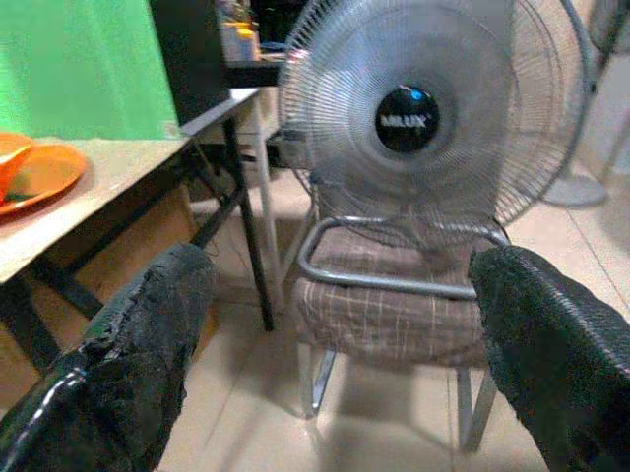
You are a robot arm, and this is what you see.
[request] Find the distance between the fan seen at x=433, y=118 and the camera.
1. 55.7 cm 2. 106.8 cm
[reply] 1
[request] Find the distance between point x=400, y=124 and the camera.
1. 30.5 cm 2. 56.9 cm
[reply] 2
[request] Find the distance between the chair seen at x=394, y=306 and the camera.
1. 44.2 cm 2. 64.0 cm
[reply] 2
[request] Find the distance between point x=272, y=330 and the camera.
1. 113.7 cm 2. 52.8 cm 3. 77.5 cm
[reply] 1
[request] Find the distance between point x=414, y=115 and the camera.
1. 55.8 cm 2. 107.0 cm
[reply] 1
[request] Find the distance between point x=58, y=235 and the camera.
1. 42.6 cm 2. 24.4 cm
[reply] 1
